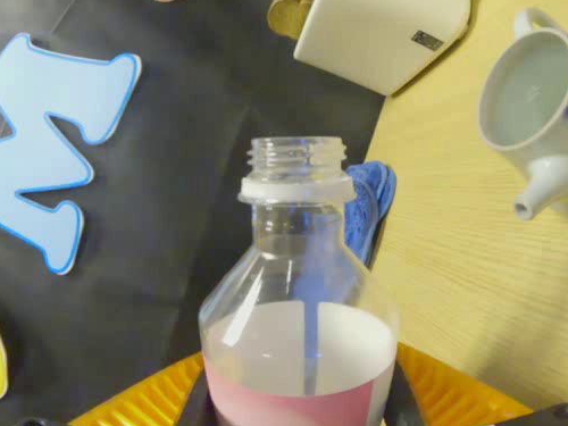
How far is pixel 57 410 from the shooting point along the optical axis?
1.604ft

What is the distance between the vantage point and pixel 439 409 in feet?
0.281

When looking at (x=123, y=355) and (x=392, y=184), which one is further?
(x=123, y=355)

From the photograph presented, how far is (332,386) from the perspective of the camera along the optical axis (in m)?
0.088

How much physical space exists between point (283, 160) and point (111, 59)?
20.49 inches

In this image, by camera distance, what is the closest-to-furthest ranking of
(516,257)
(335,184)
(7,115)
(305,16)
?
(335,184)
(516,257)
(305,16)
(7,115)

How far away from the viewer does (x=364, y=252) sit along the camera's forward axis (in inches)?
14.94

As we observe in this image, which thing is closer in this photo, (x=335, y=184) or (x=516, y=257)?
(x=335, y=184)

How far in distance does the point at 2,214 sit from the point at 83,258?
6.67 inches

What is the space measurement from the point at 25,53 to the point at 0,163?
0.714ft

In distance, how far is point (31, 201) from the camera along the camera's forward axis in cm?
46.2

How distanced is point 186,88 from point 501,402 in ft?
1.741

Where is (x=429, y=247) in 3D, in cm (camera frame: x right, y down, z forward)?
(12.6, 3.5, 29.4)

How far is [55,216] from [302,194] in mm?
513

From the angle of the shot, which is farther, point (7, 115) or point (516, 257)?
point (7, 115)

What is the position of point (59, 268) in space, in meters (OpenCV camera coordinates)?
(-0.344, 0.102, 0.476)

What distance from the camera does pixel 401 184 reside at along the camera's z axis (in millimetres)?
391

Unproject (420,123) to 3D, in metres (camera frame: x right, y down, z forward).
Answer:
(0.159, -0.117, 0.388)

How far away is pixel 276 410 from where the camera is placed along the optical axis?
8.9cm

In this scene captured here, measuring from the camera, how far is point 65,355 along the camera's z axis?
48.9 cm

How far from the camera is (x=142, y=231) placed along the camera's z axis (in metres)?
0.492

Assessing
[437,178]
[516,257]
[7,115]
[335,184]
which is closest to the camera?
[335,184]

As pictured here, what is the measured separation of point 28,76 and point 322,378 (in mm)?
639
